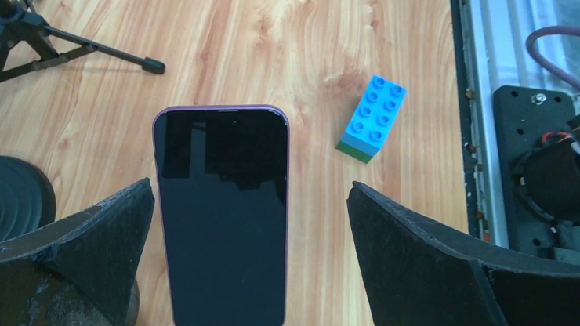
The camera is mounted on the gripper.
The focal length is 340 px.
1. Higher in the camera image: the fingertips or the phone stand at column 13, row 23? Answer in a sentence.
The phone stand at column 13, row 23 is higher in the camera image.
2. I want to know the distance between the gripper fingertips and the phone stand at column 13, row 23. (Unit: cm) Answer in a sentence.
The gap between the jaw tips and the phone stand at column 13, row 23 is about 26.0 cm.
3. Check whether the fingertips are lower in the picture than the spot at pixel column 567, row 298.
No.
